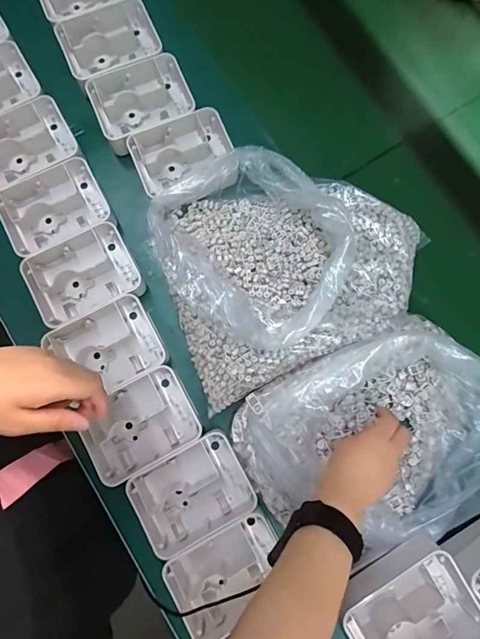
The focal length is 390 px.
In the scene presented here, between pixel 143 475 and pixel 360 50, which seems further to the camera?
pixel 360 50

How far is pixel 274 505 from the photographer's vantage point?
45.6cm

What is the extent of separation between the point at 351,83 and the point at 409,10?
1.109ft

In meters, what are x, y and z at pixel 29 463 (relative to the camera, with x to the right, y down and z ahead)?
(-0.215, 0.147, 0.402)

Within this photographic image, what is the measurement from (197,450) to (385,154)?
47.6 cm

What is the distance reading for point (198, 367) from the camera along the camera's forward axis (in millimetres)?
485

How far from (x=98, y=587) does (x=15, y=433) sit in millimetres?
253

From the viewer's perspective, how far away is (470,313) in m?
0.534

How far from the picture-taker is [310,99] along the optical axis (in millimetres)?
1023

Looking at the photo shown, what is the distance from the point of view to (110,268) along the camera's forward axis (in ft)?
1.696

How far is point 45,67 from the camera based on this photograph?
66.7 centimetres

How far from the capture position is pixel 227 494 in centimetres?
47.8

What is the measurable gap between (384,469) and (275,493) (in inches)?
5.07

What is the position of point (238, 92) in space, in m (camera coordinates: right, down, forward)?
(-0.004, -0.594, 1.028)

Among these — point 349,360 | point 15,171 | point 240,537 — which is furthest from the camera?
point 15,171

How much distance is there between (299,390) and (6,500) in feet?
0.973

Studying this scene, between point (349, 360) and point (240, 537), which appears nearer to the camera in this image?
point (349, 360)

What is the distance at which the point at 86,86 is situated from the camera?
1.692 ft

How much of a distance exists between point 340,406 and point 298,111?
34.50 inches

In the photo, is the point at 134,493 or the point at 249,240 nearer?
the point at 134,493

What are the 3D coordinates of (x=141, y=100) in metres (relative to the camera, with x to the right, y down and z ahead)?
(-0.132, -0.293, 0.527)

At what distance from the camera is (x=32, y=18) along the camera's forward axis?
0.643 metres

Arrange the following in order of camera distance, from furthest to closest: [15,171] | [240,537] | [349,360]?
[15,171] > [240,537] > [349,360]
